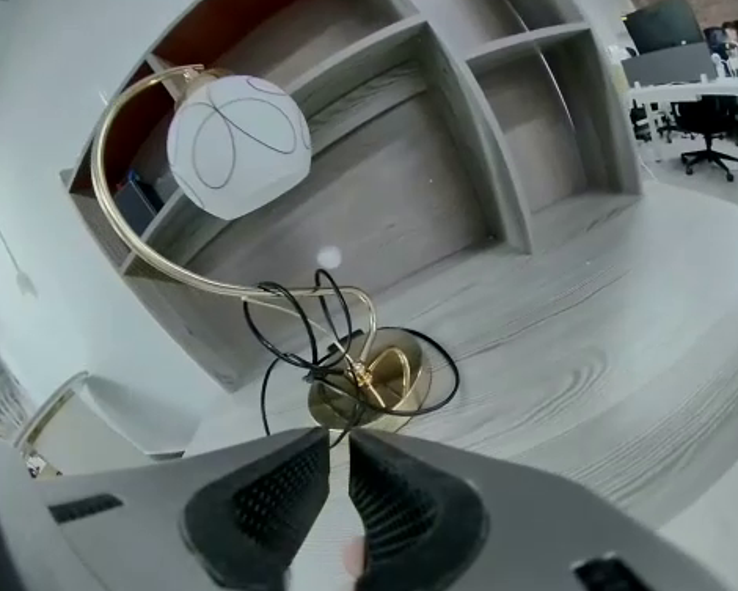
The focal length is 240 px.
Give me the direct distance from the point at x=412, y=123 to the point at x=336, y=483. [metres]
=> about 0.480 meters
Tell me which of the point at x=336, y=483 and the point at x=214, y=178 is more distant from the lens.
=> the point at x=336, y=483
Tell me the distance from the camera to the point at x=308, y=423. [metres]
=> about 0.257 meters
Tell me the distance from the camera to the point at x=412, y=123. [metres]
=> about 0.338 meters
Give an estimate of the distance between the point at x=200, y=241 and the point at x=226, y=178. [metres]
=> about 0.337 meters
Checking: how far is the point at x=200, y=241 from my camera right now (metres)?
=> about 0.392 meters
